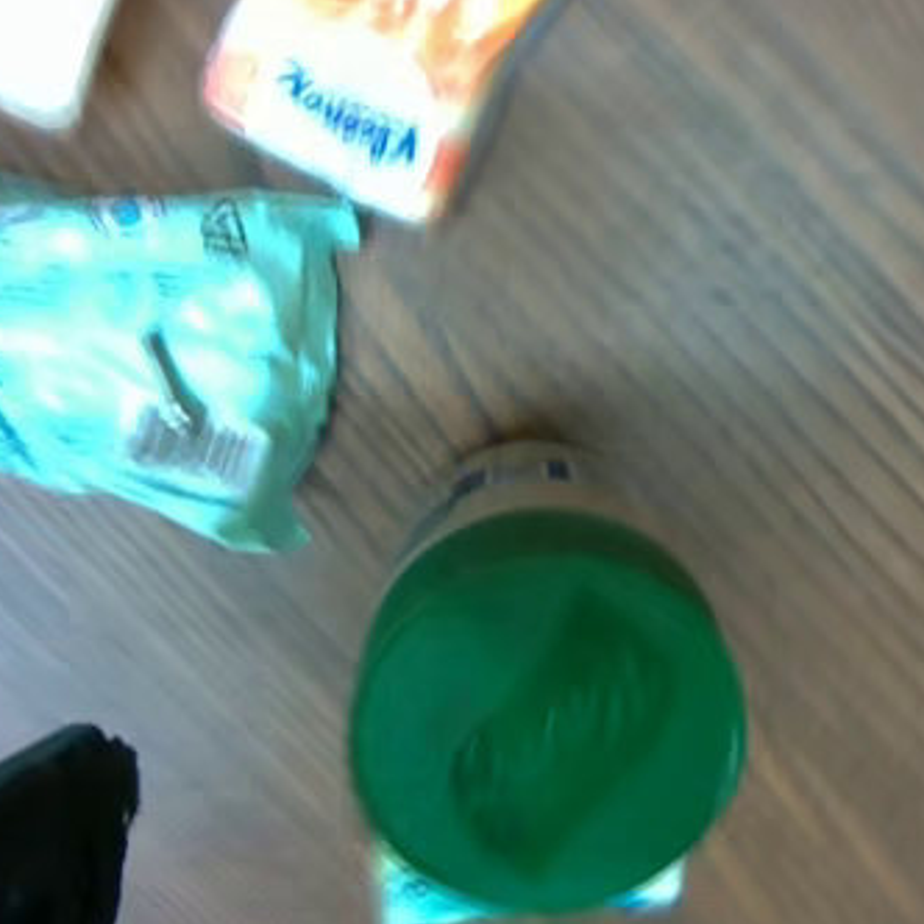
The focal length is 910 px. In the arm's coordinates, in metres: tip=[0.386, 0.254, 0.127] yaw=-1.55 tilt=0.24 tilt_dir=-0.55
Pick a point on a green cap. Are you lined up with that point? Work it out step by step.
Green cap: pixel (552, 711)
Spot straight below the gripper: (557, 604)
Error right in the picture ≈ 0.000 m
Error up in the picture ≈ -0.017 m
Picture right, in the arm's axes = (cos(yaw), sin(yaw)) = (cos(-1.55), sin(-1.55)) = (0.021, -1.000)
Picture up, in the arm's axes = (-sin(yaw), cos(yaw)) = (1.000, 0.021)
Move = error right · picture right + error up · picture up = 0.000 · (0.021, -1.000) + (-0.017) · (1.000, 0.021) = (-0.017, 0.000) m
Target = tip + move = (0.386, 0.254) + (-0.017, 0.000) = (0.369, 0.254) m
Length of the move = √((-0.017)² + 0.000²) = 0.017 m
Lined up (within 0.02 m)? 0.017 < 0.02, so yes
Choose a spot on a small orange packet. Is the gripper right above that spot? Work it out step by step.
Small orange packet: pixel (371, 43)
Spot straight below the gripper: (557, 604)
Error right in the picture ≈ -0.030 m
Error up in the picture ≈ 0.092 m
Picture right, in the arm's axes = (cos(yaw), sin(yaw)) = (cos(-1.55), sin(-1.55)) = (0.021, -1.000)
Picture up, in the arm's axes = (-sin(yaw), cos(yaw)) = (1.000, 0.021)
Move = error right · picture right + error up · picture up = -0.030 · (0.021, -1.000) + 0.092 · (1.000, 0.021) = (0.091, 0.032) m
Target = tip + move = (0.386, 0.254) + (0.091, 0.032) = (0.477, 0.286) m
Length of the move = √(0.091² + 0.032²) = 0.096 m
Lined up (within 0.02 m)? 0.096 ≥ 0.02, so no
